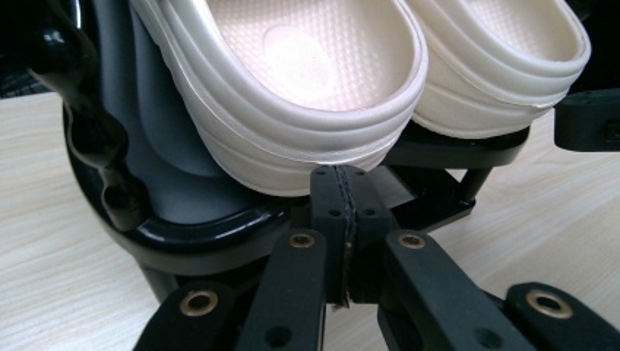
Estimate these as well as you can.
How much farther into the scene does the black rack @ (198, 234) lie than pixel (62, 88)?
4.3 cm

